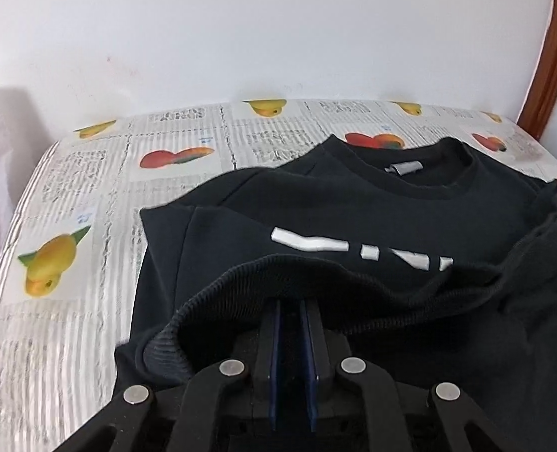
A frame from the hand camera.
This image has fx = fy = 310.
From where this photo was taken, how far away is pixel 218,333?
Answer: 4.5 in
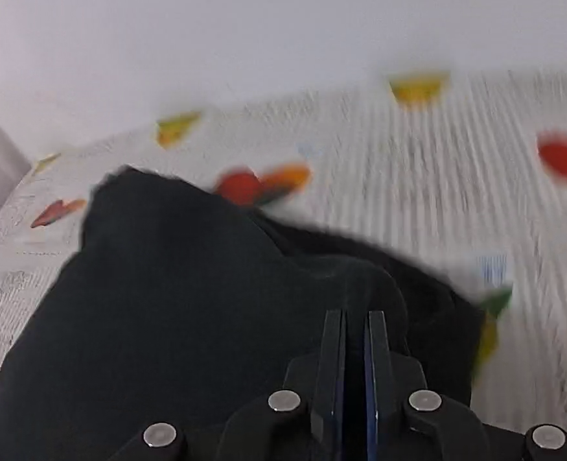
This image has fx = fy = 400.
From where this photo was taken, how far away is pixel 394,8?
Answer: 11.9 in
